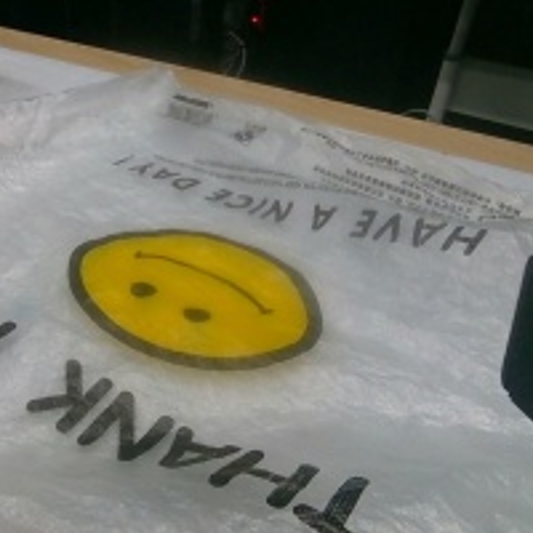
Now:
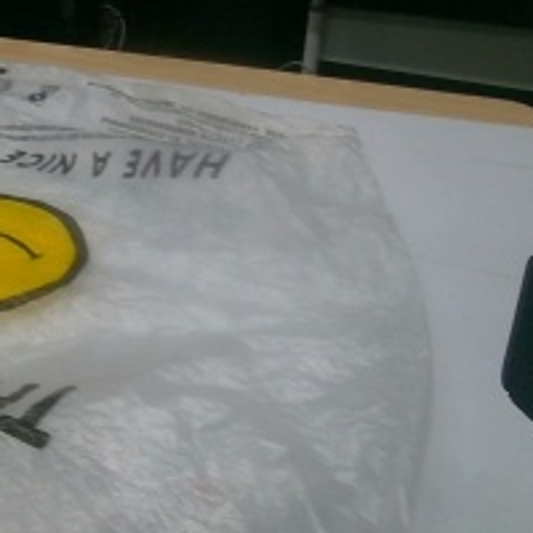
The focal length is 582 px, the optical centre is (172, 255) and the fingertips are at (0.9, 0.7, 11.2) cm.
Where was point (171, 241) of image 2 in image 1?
[413, 315]
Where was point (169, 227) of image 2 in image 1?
[408, 299]
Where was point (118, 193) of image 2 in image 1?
[343, 252]
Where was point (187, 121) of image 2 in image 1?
[412, 182]
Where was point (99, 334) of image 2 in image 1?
[353, 412]
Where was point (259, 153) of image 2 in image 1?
[521, 234]
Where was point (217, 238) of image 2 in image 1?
[467, 320]
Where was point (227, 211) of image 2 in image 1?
[481, 293]
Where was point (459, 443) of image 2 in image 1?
out of view
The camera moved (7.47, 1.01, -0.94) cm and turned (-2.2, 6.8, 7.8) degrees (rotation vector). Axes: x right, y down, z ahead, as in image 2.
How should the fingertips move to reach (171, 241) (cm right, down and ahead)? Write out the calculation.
In image 1: (413, 315)
Lens distortion: small
Corrected for the turn = (413, 315) rotated by (2.2, -6.8, -7.8) degrees = (339, 263)
Shift in x = 339 - 171 = 168 px
Pixels from centre = 339 - 172 = 167 px
Depth = (focal length * move right - pixels from centre * move ahead) / shift = (582 * 7.47 - 167 * (-0.94)) / 168 = (4347.54 - (-156.98)) / 168 = 4504.52 / 168 = 26.8 cm
Right of the camera = (x - centre x) * depth / focal length = (171 - 172) * 26.8 / 582 = 0.0 cm
Down from the camera = (y - centre y) * depth / focal length = (241 - 255) * 26.8 / 582 = -0.6 cm
From the fingertips = (right, down, depth) - fingertips = (0.0, -0.6, 26.8) - (0.9, 0.7, 11.2) = (-0.9, -1.3, 15.6) cm
Between the fingers? no
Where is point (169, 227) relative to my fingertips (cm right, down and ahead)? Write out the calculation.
In image 1: (408, 299)
Lens distortion: small
Corrected for the turn = (408, 299) rotated by (2.2, -6.8, -7.8) degrees = (333, 249)
Shift in x = 333 - 169 = 164 px
Pixels from centre = 333 - 172 = 161 px
Depth = (focal length * move right - pixels from centre * move ahead) / shift = (582 * 7.47 - 161 * (-0.94)) / 164 = (4347.54 - (-151.34)) / 164 = 4498.88 / 164 = 27.4 cm
Right of the camera = (x - centre x) * depth / focal length = (169 - 172) * 27.4 / 582 = -0.1 cm
Down from the camera = (y - centre y) * depth / focal length = (227 - 255) * 27.4 / 582 = -1.3 cm
From the fingertips = (right, down, depth) - fingertips = (-0.1, -1.3, 27.4) - (0.9, 0.7, 11.2) = (-1.0, -2.0, 16.2) cm
Between the fingers? no
